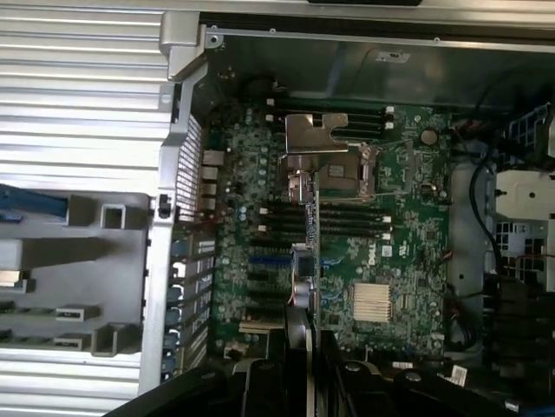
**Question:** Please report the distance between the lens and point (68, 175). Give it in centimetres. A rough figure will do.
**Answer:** Looks like 46 centimetres.

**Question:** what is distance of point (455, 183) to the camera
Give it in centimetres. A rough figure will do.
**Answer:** 43 centimetres, roughly.

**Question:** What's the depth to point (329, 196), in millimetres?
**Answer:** 421 millimetres, roughly.

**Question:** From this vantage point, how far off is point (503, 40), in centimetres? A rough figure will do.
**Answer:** Close to 28 centimetres.

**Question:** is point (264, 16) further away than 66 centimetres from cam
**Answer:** nope

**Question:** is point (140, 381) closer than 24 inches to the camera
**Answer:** yep

